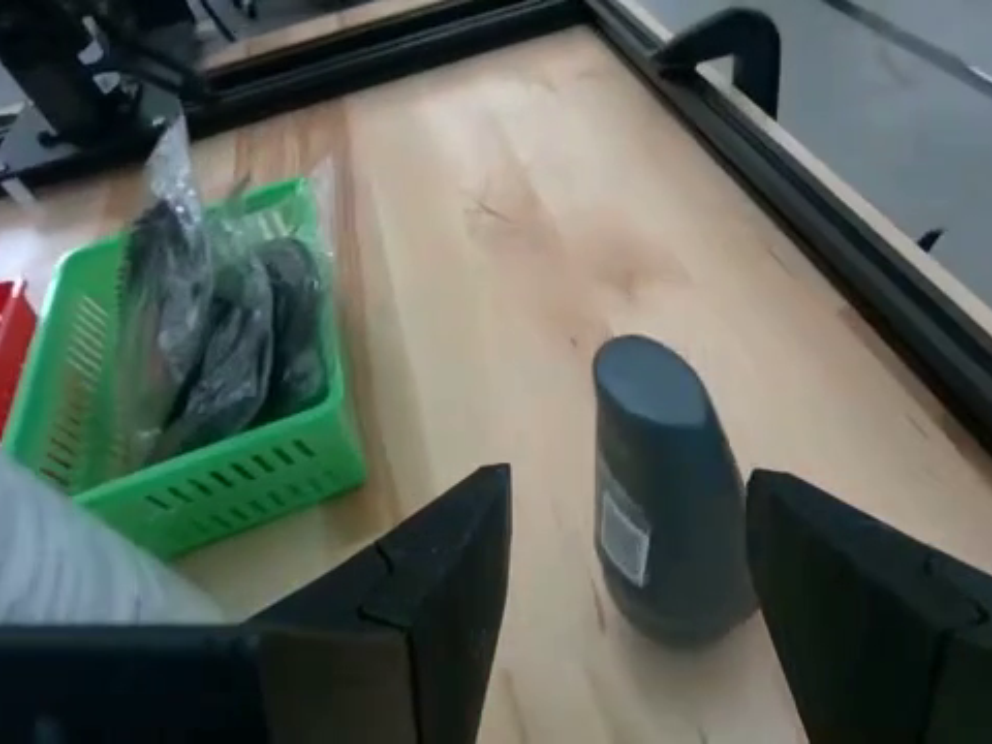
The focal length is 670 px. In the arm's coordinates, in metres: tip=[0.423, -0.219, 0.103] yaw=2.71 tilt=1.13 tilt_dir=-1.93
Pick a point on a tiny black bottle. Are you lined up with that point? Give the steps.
Tiny black bottle: pixel (672, 556)
Where the gripper would land, going straight down: (661, 711)
Error right in the image ~ 0.007 m
Error up in the image ~ 0.009 m
Image right, in the arm's axes = (cos(yaw), sin(yaw)) = (cos(2.71), sin(2.71)) = (-0.908, 0.418)
Image up, in the arm's axes = (-sin(yaw), cos(yaw)) = (-0.418, -0.908)
Move = error right * image right + error up * image up = 0.007 * (-0.908, 0.418) + 0.009 * (-0.418, -0.908) = (-0.010, -0.005) m
Goal = tip + move = (0.423, -0.219) + (-0.010, -0.005) = (0.413, -0.224) m
Length of the move = sqrt((-0.010)**2 + (-0.005)**2) = 0.011 m
Lined up (within 0.02 m)? 0.011 < 0.02, so yes
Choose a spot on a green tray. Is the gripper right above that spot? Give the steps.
Green tray: pixel (263, 474)
Where the gripper would land, going straight down: (661, 711)
Error right in the image ~ -0.124 m
Error up in the image ~ 0.067 m
Image right, in the arm's axes = (cos(yaw), sin(yaw)) = (cos(2.71), sin(2.71)) = (-0.908, 0.418)
Image up, in the arm's axes = (-sin(yaw), cos(yaw)) = (-0.418, -0.908)
Move = error right * image right + error up * image up = -0.124 * (-0.908, 0.418) + 0.067 * (-0.418, -0.908) = (0.085, -0.113) m
Goal = tip + move = (0.423, -0.219) + (0.085, -0.113) = (0.508, -0.332) m
Length of the move = sqrt(0.085**2 + (-0.113)**2) = 0.141 m
Lined up (within 0.02 m)? 0.141 >= 0.02, so no
